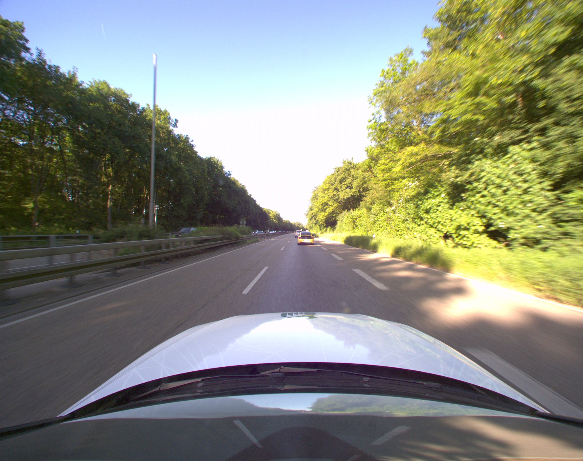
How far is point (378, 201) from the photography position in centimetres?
2392

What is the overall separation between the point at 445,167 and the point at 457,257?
5.75 metres

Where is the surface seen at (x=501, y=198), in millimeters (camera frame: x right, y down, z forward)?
(8874, -1285, 9399)

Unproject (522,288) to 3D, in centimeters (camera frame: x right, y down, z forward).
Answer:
(570, 146, 548)

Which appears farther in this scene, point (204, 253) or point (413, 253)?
point (204, 253)

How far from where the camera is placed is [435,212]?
13.7m

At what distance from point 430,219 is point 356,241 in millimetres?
7757

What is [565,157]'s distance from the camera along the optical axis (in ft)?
22.2

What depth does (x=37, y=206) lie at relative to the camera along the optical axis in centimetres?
2648

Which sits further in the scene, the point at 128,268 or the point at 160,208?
the point at 160,208

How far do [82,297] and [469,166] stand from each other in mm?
14691

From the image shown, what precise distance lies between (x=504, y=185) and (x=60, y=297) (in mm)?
15179

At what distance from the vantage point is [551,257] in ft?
17.4

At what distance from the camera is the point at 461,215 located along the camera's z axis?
10995mm

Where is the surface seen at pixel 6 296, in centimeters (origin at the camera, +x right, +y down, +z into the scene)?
(-638, 146, 481)

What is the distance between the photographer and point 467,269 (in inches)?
288

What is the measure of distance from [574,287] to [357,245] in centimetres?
1627

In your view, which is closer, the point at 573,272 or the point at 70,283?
the point at 573,272

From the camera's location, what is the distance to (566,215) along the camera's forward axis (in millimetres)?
7408

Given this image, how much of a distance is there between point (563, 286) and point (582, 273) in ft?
1.46

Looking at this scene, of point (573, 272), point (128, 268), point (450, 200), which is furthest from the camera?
point (450, 200)

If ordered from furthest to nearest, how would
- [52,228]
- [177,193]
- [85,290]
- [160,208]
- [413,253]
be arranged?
[177,193], [160,208], [52,228], [413,253], [85,290]

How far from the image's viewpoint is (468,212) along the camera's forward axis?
10842mm
